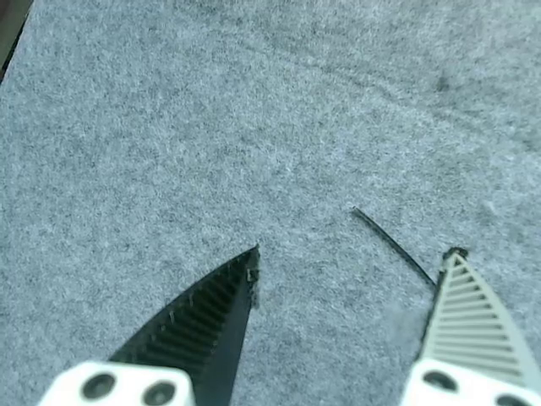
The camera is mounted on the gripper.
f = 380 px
Find the distance between point (x=250, y=300) and the camera. 5.0in
Depth estimate for point (x=112, y=383), please. 3.0in
How much more distant than point (x=474, y=50) is point (x=128, y=182)? 2.3in
quick check: point (x=509, y=70) or point (x=193, y=225) closer to cam? point (x=509, y=70)
Find the distance between point (x=312, y=326) and the camera. 7.2in
